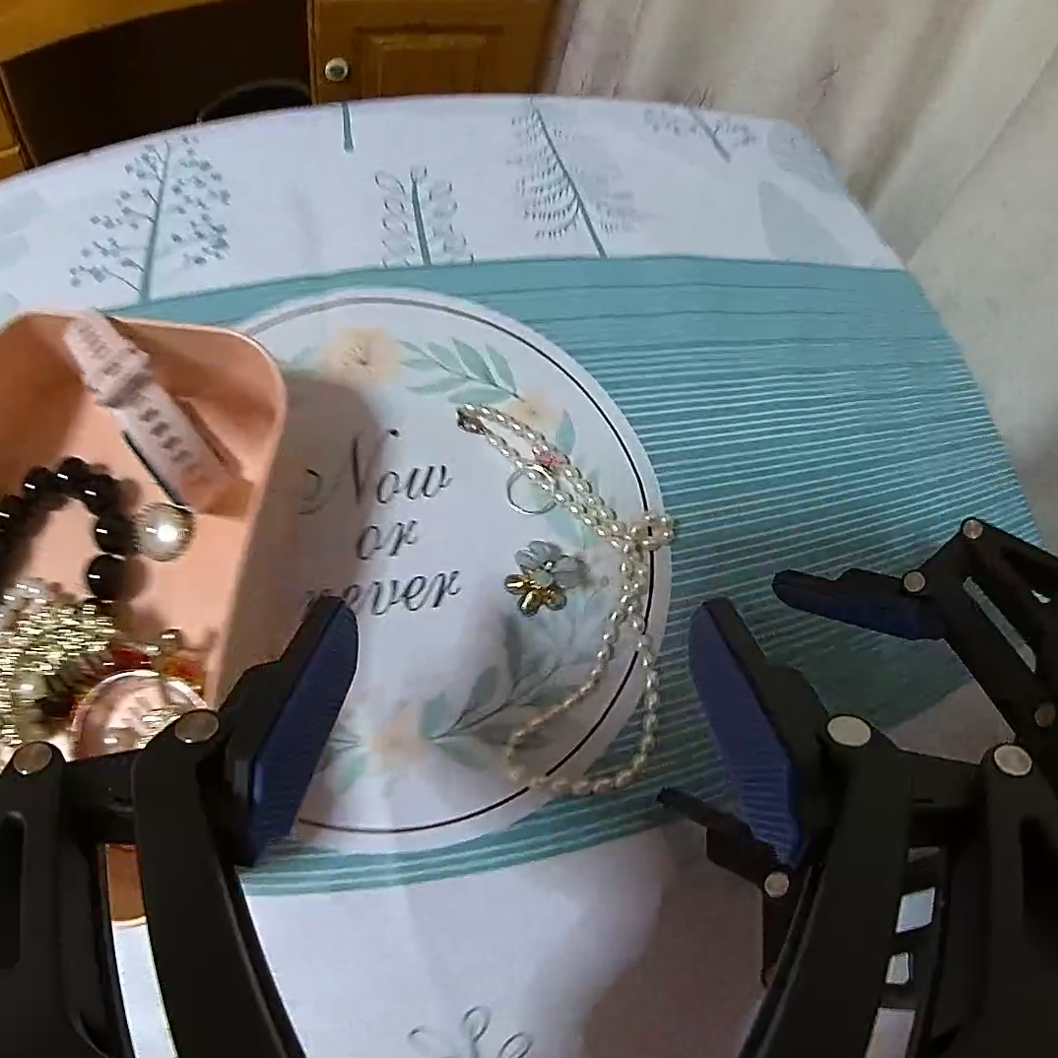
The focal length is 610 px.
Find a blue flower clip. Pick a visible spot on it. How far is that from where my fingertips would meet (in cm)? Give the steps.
Where the fingertips would meet: pixel (514, 612), depth ≈ 13.1 cm
Blue flower clip: pixel (545, 575), depth ≈ 19.7 cm
Ahead = object depth − fingertip depth = 19.7 − 13.1 = 6.6 cm
Right of the fingertips ≈ 1.0 cm
Down from the fingertips ≈ 0.5 cm
Distance = √(ahead² + right² + down²) = √(6.6² + 1.0² + 0.5²) = 6.7 cm
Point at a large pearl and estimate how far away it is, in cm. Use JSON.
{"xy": [165, 533], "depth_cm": 17.6}
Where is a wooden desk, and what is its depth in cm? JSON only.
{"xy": [225, 4], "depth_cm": 57.3}
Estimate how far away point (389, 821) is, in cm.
15.5
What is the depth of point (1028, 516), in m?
0.245
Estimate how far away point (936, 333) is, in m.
0.292
